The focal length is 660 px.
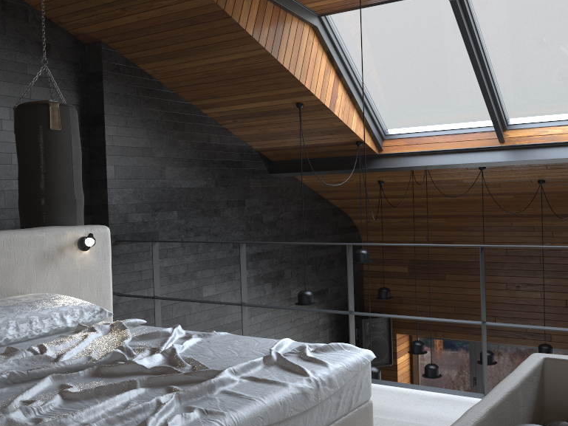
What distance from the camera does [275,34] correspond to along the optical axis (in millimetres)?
5411

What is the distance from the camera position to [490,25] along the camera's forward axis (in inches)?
215

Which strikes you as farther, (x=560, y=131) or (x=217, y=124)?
(x=217, y=124)

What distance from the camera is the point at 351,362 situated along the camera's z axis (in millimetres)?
2455

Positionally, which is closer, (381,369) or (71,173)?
(71,173)

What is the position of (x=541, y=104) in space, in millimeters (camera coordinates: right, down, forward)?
(2381, -1003, 5943)

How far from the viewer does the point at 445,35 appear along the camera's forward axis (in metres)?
5.71

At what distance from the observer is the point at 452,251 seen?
28.8ft

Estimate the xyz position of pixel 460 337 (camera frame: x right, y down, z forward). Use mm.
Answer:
(2386, 1687, 8759)

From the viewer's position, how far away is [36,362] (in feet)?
8.49

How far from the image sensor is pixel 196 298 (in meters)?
6.61

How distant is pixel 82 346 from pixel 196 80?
3707 mm

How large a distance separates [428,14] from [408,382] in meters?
5.87

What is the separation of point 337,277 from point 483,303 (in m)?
5.02

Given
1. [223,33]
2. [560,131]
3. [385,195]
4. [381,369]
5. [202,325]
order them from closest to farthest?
[223,33], [560,131], [202,325], [385,195], [381,369]

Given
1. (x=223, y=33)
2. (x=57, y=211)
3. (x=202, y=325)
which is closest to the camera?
(x=57, y=211)

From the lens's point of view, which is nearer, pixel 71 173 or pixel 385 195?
pixel 71 173

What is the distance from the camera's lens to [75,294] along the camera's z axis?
3807mm

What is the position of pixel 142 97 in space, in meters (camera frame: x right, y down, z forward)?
(-1.29, -1.05, 6.06)

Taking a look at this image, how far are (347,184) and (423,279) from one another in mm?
1992

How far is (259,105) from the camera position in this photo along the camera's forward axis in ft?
20.8

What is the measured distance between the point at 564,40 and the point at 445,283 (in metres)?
4.26

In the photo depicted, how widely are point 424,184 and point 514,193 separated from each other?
3.32ft
